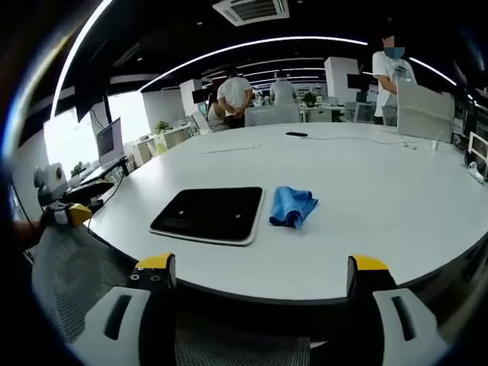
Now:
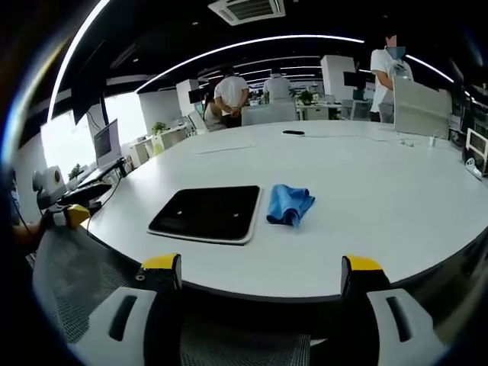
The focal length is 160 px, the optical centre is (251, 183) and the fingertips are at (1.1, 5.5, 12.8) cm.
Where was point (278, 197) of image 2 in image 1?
[281, 199]
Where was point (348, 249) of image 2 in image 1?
[353, 251]
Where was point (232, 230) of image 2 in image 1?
[235, 231]
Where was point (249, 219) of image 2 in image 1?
[252, 220]
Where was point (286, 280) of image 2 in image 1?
[289, 282]
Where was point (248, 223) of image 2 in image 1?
[251, 224]
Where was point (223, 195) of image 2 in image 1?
[227, 196]
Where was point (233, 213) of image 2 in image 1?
[235, 214]
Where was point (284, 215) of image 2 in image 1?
[287, 217]
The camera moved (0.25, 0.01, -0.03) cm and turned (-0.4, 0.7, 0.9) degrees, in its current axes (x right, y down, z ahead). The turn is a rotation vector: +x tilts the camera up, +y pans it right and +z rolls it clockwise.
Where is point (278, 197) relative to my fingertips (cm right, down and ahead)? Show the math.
In image 1: (281, 199)
Lens distortion: small
Corrected for the turn = (281, 199) rotated by (0.4, -0.7, -0.9) degrees = (279, 197)
Shift in x = 279 - 278 = 1 px, too small to triangulate
Estimated depth ≈ 28.5 cm
Right of the camera = (x - centre x) × depth / focal length = (278 - 251) × 28.5 / 160 = 4.8 cm
Down from the camera = (y - centre y) × depth / focal length = (197 - 183) × 28.5 / 160 = 2.5 cm
Offset = (right, down, depth) - fingertips = (4.8, 2.5, 28.5) - (1.1, 5.5, 12.8) = (3.7, -3.0, 15.7) cm
Is that point where the fingertips would close? no
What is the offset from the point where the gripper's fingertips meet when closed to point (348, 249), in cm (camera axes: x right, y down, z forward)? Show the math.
In image 1: (353, 251)
Lens distortion: too large to triangulate
Estimated depth ≈ 17.6 cm
Right of the camera ≈ 13.3 cm
Down from the camera ≈ 9.1 cm
Offset = (right, down, depth) - fingertips = (13.3, 9.1, 17.6) - (1.1, 5.5, 12.8) = (12.2, 3.6, 4.8) cm
Is that point where the fingertips would close? no
